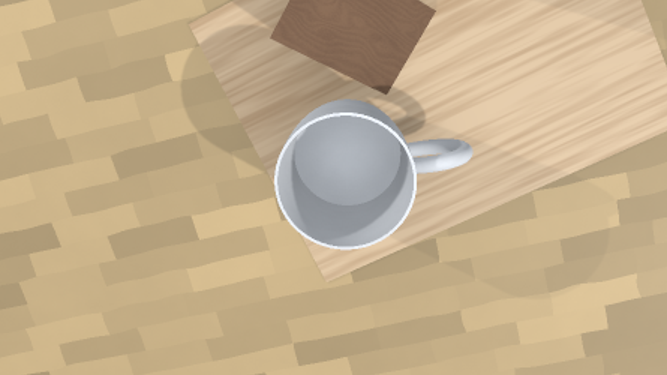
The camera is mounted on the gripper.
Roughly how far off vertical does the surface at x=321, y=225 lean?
~2°

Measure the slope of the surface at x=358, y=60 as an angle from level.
~28°

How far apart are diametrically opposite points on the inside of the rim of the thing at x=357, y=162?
~8.0 centimetres

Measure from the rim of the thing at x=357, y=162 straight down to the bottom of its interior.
~7.1 centimetres

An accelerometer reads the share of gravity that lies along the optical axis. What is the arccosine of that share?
~16°

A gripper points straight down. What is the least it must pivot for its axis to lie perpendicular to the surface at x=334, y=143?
~0°

